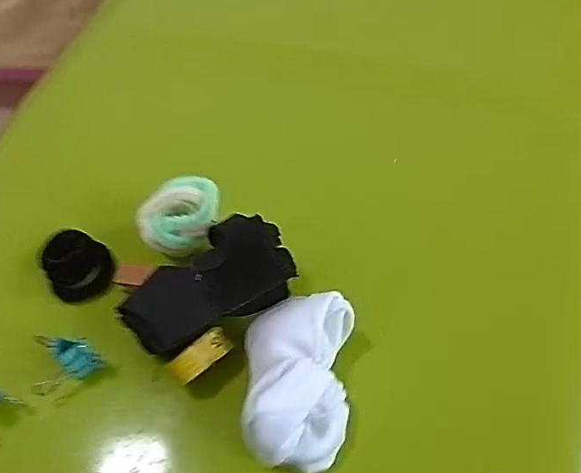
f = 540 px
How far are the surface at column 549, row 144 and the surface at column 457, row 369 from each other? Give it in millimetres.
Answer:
177
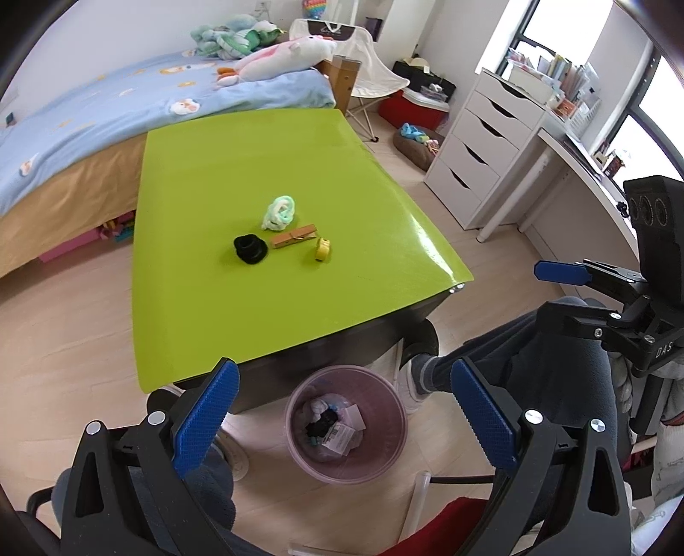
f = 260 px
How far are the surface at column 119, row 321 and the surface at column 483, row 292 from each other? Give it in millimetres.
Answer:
1257
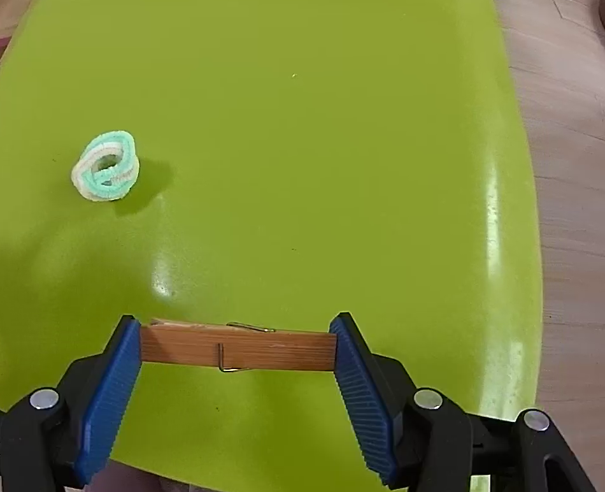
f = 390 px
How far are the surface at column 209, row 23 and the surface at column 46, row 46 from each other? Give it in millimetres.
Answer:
153
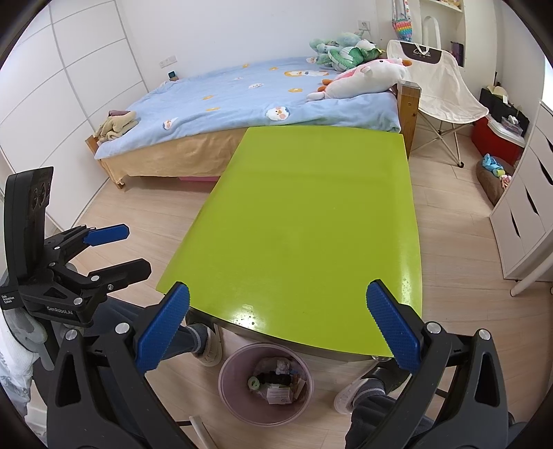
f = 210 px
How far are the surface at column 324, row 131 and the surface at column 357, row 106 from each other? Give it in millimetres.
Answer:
150
